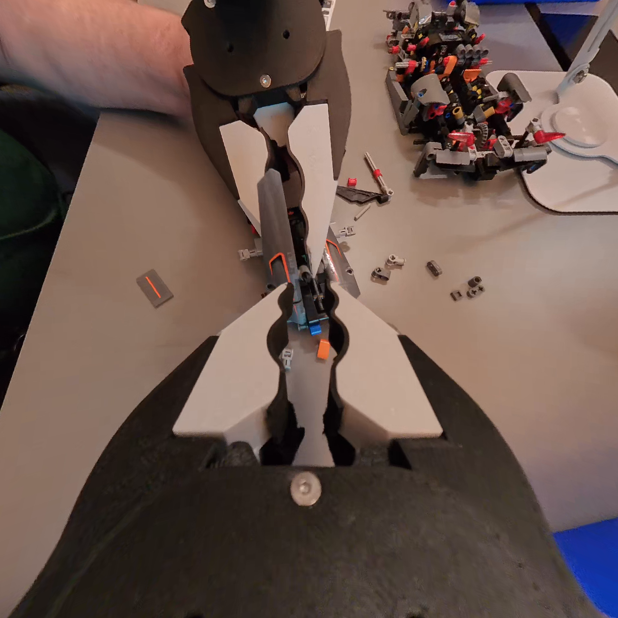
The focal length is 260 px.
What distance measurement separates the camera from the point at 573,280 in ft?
0.789

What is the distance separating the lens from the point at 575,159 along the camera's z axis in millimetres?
290

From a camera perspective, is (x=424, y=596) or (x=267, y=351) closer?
(x=424, y=596)

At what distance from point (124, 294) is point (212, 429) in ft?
0.675

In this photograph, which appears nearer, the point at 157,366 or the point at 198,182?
the point at 157,366

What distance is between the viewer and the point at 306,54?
0.138 meters

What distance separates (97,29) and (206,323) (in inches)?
10.50

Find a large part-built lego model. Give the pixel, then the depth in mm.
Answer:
[461, 100], 278 mm

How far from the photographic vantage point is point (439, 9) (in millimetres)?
394

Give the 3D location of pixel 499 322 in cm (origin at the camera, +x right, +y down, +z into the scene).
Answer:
(16.4, 1.1, 22.3)

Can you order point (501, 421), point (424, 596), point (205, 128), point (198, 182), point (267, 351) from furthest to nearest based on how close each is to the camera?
point (198, 182), point (501, 421), point (205, 128), point (267, 351), point (424, 596)

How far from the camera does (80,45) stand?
0.227 m

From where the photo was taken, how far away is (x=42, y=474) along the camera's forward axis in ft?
0.561

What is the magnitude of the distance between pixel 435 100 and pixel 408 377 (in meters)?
0.295

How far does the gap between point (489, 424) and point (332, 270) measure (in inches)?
5.63

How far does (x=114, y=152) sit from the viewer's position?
10.61 inches

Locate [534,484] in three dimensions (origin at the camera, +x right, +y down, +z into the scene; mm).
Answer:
(158, 123, 182)

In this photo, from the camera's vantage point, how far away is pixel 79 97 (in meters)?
0.267
